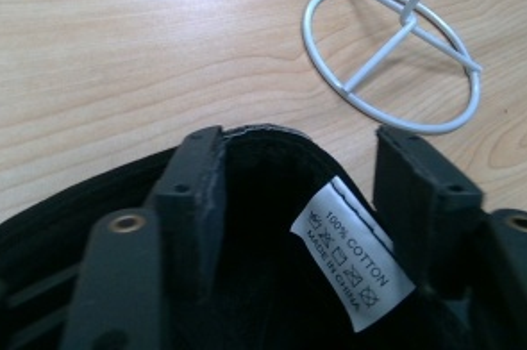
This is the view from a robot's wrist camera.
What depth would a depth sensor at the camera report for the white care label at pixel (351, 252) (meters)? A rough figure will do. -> 0.09 meters
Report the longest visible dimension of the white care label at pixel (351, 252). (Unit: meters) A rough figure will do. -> 0.03 meters
